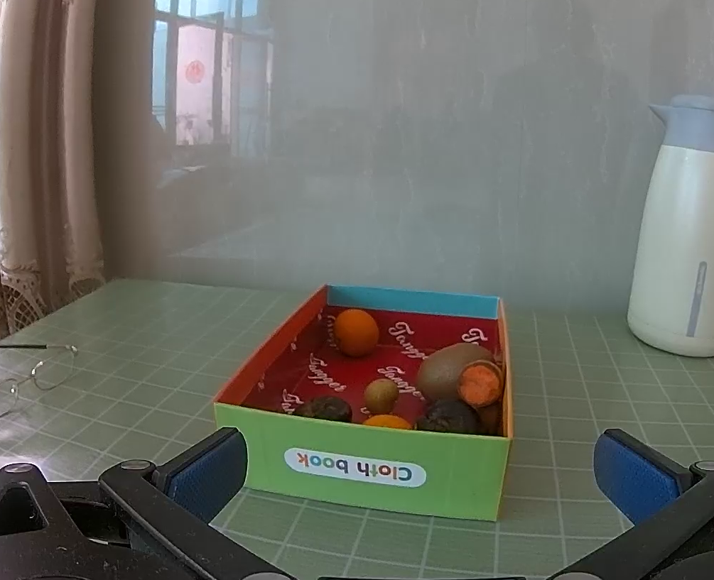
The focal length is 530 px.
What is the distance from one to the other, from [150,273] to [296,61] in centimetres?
37.5

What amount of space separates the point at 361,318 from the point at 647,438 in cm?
25.7

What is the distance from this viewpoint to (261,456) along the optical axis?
28.5cm

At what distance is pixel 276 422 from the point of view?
0.273 m

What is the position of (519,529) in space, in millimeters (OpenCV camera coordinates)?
(87, 132, 261)

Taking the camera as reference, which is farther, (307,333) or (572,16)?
(572,16)

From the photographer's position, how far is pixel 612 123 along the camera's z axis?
53.4cm

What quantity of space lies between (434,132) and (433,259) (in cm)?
15.2

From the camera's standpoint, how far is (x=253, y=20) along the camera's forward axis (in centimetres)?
61.8

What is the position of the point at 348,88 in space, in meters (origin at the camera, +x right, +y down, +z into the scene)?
(-0.015, -0.242, 0.610)

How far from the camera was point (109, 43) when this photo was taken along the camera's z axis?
2.240 ft

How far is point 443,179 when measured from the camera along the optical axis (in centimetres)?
60.8

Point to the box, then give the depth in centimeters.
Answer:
(377, 472), 27.0 centimeters

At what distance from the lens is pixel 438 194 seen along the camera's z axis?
614 mm

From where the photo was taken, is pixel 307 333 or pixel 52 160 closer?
pixel 307 333

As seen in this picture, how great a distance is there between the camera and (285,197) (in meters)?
0.669

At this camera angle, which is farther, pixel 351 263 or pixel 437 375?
pixel 351 263

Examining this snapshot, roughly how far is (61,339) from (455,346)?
0.408 m
